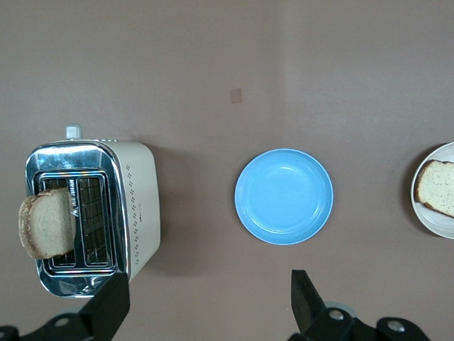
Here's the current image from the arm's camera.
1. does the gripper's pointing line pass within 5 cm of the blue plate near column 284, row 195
no
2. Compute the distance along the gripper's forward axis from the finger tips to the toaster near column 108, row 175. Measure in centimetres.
24.8 cm
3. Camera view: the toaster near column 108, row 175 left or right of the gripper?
left
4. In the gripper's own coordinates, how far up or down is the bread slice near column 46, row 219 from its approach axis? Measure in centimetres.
down: 2.5 cm
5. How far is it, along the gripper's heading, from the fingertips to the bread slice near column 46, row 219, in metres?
0.229 m
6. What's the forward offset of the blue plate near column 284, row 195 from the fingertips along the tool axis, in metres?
0.407 m
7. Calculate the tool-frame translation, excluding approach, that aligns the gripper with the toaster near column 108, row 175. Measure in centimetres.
left: 17.1 cm, then up: 3.7 cm
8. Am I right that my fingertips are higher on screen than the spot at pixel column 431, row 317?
yes
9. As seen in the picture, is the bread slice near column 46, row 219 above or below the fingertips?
above
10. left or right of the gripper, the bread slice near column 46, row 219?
left
